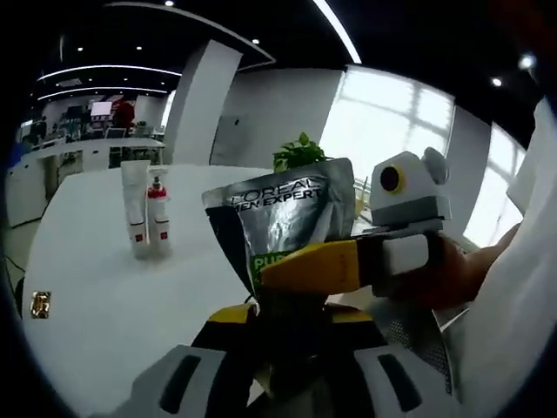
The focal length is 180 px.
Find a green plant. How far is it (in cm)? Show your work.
Location: (300, 155)
Edge pixels: (273, 157), (319, 145)
Size in the image = √((319 - 273)² + (157 - 145)²) = 48 px
True size ≈ 31.2 cm
Depth = focal length · true size / size in the image = 180 · 31.2 / 48 = 117.0 cm
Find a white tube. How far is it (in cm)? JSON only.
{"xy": [135, 209], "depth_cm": 24.2}
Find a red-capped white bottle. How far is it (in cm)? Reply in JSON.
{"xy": [158, 213], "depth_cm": 27.8}
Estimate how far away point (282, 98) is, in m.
2.54
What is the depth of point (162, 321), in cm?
19.0
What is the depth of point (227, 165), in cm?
327.0
